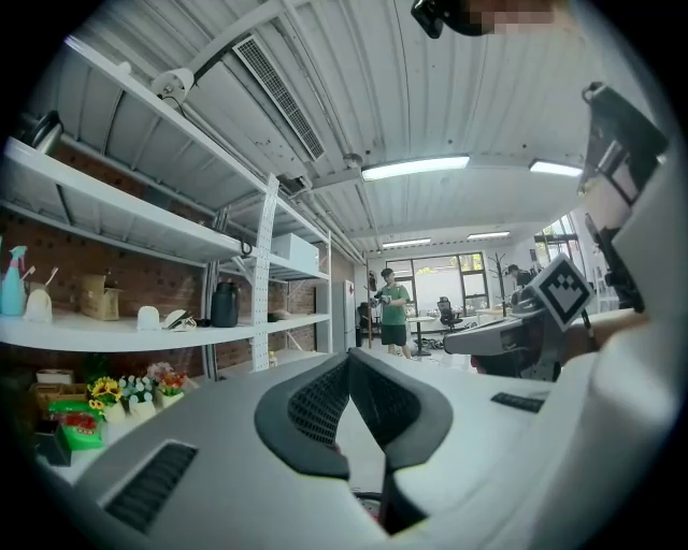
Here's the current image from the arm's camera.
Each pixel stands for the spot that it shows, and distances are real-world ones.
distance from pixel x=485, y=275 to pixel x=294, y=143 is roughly six hundred forty-eight centimetres
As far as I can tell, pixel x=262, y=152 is one hundred twenty-two centimetres from the camera.
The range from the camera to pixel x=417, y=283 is five hundred twenty-two centimetres.
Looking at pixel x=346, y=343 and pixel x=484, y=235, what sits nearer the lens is pixel x=346, y=343.
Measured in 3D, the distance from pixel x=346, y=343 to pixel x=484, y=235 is four hundred seventeen centimetres.
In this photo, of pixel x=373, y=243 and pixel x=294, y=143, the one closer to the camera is pixel x=294, y=143.
